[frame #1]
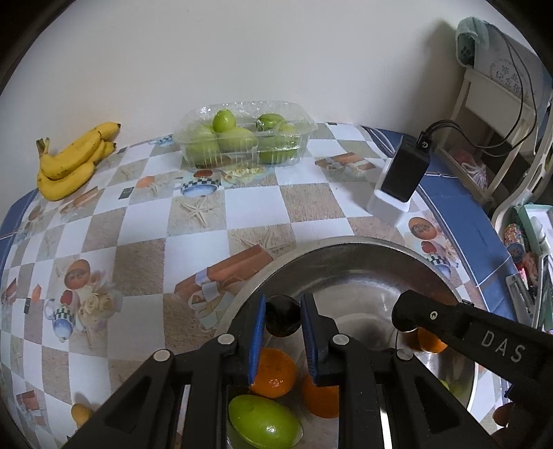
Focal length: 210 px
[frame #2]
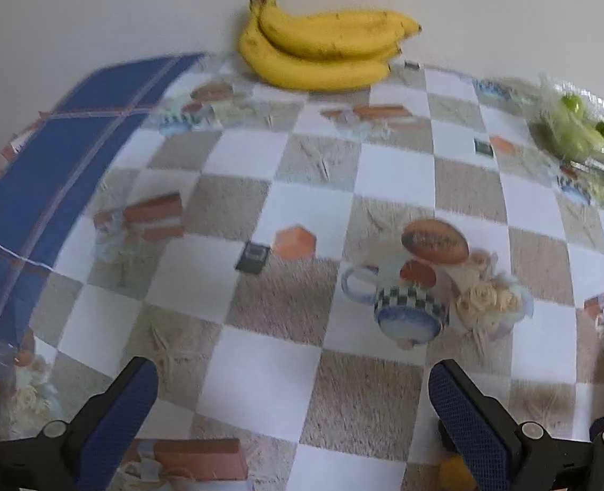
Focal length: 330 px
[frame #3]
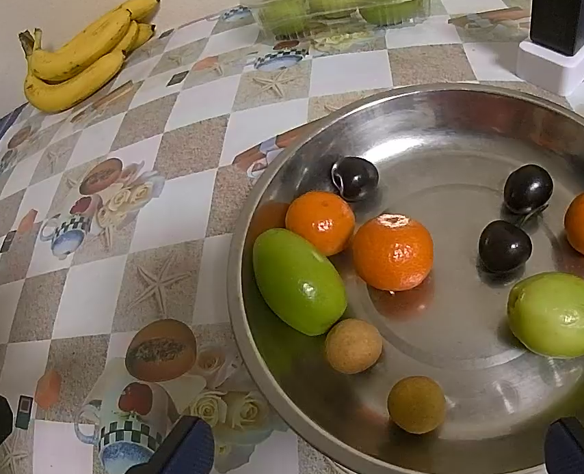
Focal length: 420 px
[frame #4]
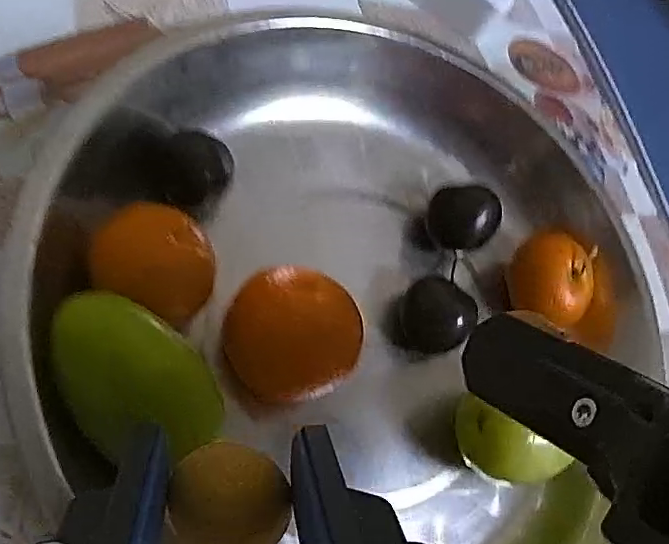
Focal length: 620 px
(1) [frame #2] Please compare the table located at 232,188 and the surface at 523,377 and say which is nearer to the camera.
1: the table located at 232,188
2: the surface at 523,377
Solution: 2: the surface at 523,377
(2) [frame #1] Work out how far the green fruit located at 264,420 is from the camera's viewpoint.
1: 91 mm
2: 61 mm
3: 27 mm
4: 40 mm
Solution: 1: 91 mm
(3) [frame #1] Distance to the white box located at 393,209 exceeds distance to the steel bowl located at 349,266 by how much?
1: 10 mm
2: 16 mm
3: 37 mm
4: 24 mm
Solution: 3: 37 mm
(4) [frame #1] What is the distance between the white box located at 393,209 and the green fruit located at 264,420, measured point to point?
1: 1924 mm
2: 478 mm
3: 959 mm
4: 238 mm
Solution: 4: 238 mm
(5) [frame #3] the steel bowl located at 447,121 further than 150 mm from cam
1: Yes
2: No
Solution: 1: Yes
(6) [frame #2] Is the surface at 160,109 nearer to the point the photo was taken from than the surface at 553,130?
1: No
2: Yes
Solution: 1: No
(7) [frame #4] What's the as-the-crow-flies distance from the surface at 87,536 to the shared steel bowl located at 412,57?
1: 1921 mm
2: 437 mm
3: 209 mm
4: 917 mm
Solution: 3: 209 mm
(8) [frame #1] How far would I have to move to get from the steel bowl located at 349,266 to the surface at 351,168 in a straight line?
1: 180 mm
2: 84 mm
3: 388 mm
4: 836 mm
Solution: 1: 180 mm
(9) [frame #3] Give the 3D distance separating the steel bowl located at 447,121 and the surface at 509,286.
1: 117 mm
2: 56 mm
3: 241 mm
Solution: 1: 117 mm
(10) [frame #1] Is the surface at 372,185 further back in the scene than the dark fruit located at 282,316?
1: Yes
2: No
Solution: 1: Yes
